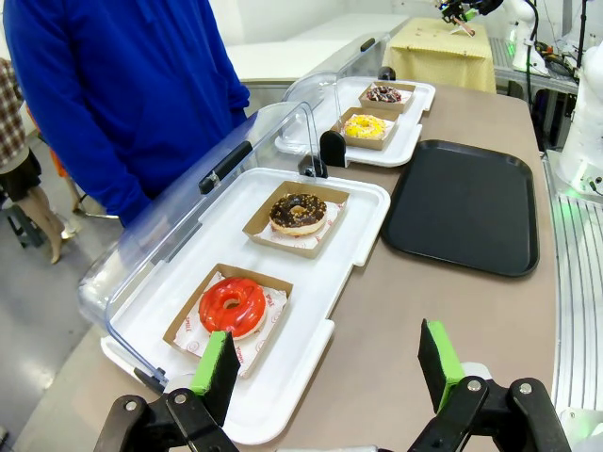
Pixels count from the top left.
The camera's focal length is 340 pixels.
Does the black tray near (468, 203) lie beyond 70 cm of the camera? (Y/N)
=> N
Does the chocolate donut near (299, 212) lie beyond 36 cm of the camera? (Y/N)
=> Y
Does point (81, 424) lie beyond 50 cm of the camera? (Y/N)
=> Y
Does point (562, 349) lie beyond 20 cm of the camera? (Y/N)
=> Y
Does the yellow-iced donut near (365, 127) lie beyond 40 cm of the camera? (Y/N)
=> Y
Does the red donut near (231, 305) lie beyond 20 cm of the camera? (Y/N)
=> Y
